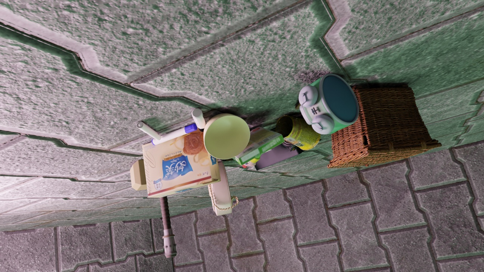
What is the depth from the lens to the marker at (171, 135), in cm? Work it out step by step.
Opposite edges: (152, 142), (196, 126)
Physical size across the view ≈ 12.8 cm
Apparent size = sqrt((196 - 152)^2 + (142 - 126)^2) = 47 px
Focal length ≈ 350 px
Distance = focal length * physical size / apparent size = 350 * 12.8 / 47 = 95.3 cm
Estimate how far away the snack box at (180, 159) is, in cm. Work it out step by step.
Opposite edges: (146, 179), (217, 160)
Physical size across the view ≈ 20.3 cm
Apparent size = sqrt((217 - 146)^2 + (179 - 160)^2) = 73 px
Distance = focal length * physical size / apparent size = 350 * 20.3 / 73 = 97.3 cm
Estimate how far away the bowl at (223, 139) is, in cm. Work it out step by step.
Opposite edges: (203, 135), (250, 135)
Physical size across the view ≈ 11.9 cm
Apparent size = 250 - 203 = 47 px
Distance = focal length * physical size / apparent size = 350 * 11.9 / 47 = 88.6 cm
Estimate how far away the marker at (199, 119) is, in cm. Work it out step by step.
Opposite edges: (194, 108), (203, 129)
Physical size across the view ≈ 5.6 cm
Apparent size = sqrt((203 - 194)^2 + (129 - 108)^2) = 23 px
Distance = focal length * physical size / apparent size = 350 * 5.6 / 23 = 85.2 cm
